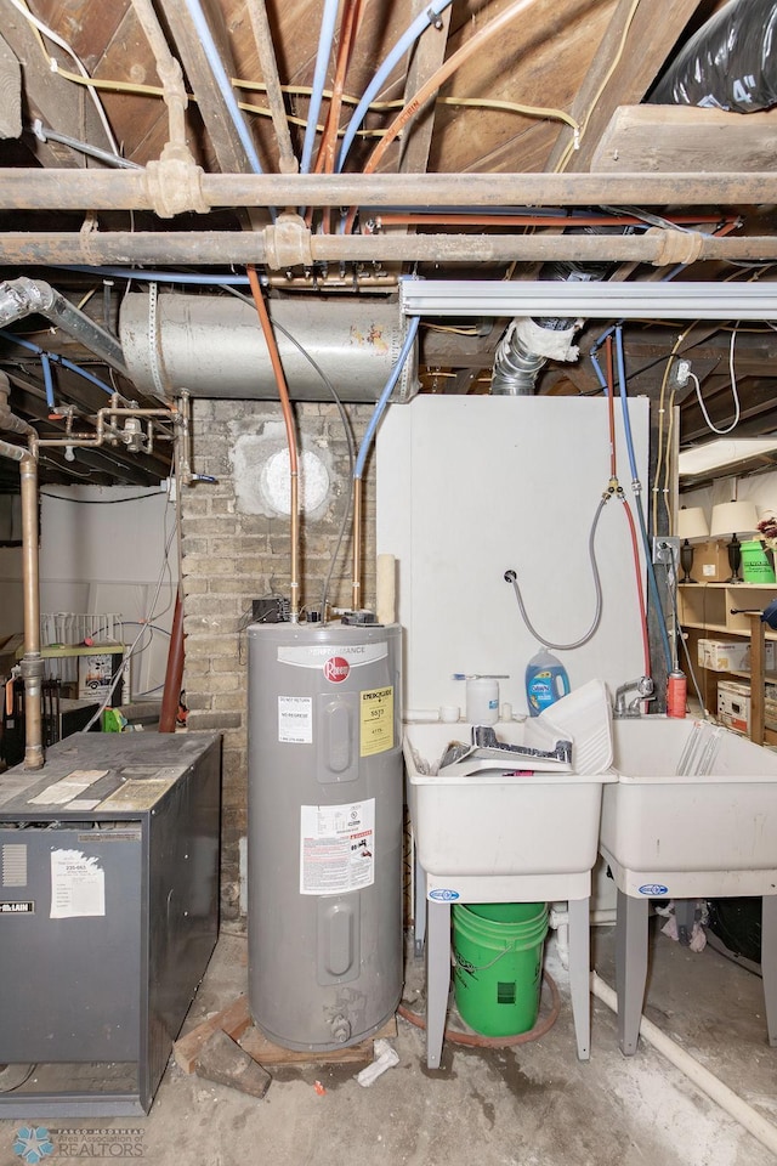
> Give the depth of the green bucket at (x=498, y=964) relative to the camera. (in metres) Use a full sentence.
The distance from the camera to the green bucket at (x=498, y=964) is 1.72 meters.
> Depth of the blue pex pipe at (x=385, y=396) from the viewer in metres? Use a full sentence.
The z-distance from the camera to the blue pex pipe at (x=385, y=396) is 2.01 meters.
> Based on this photo, what's the distance between the green bucket at (x=498, y=964) and the surface at (x=574, y=586) in metres? Use a full sentence.
The surface at (x=574, y=586) lies at a distance from the green bucket at (x=498, y=964) of about 1.25 meters.
